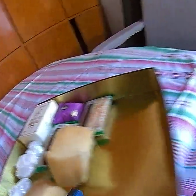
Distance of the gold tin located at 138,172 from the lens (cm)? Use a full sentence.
The gold tin located at 138,172 is at a depth of 21 cm.
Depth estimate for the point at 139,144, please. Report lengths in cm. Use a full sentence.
The distance from the camera to the point at 139,144 comes out to 24 cm.
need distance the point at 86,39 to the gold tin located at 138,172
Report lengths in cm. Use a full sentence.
The real-world distance between the point at 86,39 and the gold tin located at 138,172 is approximately 123 cm.
